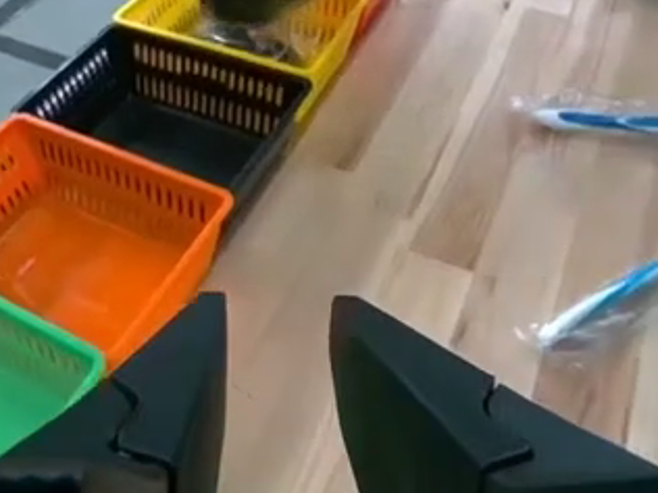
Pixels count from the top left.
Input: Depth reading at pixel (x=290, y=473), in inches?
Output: 12.5
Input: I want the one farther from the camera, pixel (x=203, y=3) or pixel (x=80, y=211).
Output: pixel (x=203, y=3)
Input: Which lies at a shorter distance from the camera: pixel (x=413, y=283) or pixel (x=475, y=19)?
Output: pixel (x=413, y=283)
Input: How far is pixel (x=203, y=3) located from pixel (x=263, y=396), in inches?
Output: 11.3
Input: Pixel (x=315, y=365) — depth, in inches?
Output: 14.0
